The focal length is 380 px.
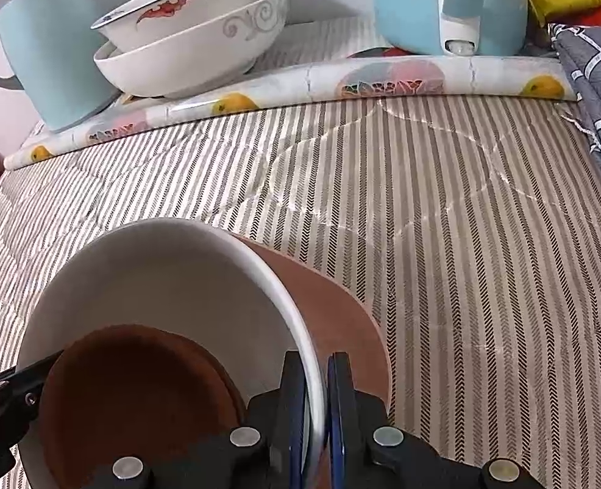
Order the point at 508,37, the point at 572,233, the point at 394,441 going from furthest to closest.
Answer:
the point at 508,37 > the point at 572,233 > the point at 394,441

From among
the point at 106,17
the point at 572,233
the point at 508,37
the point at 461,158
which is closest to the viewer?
the point at 572,233

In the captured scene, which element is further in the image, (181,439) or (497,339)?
(497,339)

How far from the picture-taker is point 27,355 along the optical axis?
11.6 centimetres

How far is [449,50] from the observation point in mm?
259

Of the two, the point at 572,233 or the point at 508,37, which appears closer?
the point at 572,233

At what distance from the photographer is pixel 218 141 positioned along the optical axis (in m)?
0.286

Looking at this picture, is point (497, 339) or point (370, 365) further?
point (497, 339)

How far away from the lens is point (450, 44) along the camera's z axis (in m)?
0.252

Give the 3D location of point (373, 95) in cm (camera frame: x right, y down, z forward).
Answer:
(5.5, -11.5, 27.0)

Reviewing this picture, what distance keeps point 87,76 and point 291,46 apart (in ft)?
0.761

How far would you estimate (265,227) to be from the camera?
22.6 centimetres

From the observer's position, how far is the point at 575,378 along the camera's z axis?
13.6cm

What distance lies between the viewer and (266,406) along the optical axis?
0.088 meters

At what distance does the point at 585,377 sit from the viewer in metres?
0.135

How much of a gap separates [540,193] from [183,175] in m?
0.249

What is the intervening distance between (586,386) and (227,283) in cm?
17.2

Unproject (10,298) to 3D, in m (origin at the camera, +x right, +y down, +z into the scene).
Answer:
(-0.254, 0.042, 0.253)

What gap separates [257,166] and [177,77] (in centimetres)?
11.2

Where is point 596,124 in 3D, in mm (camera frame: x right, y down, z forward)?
(202, -87, 189)

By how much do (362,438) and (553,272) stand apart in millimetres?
156

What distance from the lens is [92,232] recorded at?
26.5 cm

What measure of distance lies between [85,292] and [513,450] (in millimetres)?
194
